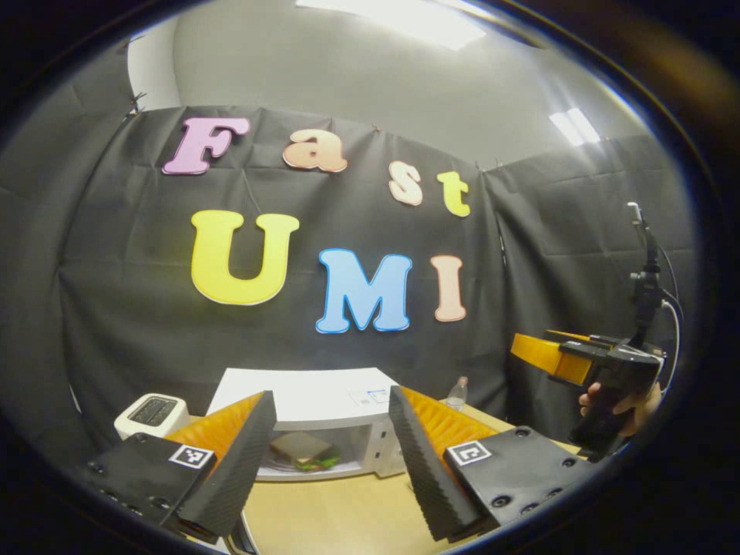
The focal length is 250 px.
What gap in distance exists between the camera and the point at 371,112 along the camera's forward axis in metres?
1.43

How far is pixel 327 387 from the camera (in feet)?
1.64

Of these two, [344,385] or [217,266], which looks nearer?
[344,385]

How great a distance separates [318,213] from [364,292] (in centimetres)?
34.5

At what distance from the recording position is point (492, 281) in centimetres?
110.7

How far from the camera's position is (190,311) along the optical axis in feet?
1.85

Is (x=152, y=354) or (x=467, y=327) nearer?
(x=152, y=354)

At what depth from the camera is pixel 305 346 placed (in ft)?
2.39

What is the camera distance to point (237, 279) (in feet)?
2.15

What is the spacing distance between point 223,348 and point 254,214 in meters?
0.49

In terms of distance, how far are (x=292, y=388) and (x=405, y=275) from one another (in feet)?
2.03

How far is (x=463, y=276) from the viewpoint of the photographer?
1.07 metres

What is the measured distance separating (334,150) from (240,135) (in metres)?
0.38

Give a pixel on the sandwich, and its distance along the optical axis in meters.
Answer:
(301,450), 0.435 meters

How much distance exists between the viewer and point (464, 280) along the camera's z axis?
3.496 ft

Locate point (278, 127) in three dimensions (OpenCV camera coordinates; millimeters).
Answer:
(-334, -697, 773)

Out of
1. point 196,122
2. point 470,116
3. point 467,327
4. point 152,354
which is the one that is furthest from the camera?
point 470,116

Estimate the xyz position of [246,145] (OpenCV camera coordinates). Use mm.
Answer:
(-431, -568, 707)
